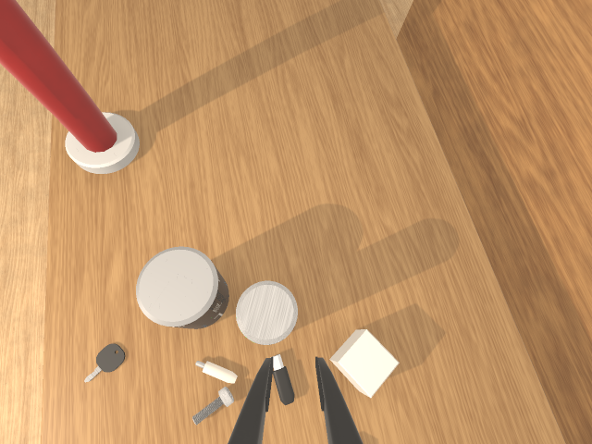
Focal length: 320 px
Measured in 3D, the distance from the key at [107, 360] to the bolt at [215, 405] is 0.133 metres.
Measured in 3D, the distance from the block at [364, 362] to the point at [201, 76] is 0.478 metres.
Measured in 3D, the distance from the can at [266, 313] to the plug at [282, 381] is 0.139 metres.
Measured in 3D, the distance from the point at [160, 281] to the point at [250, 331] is 0.098 metres.
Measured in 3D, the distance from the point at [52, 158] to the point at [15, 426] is 1.048 metres.
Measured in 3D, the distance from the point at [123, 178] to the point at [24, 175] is 1.176 metres.
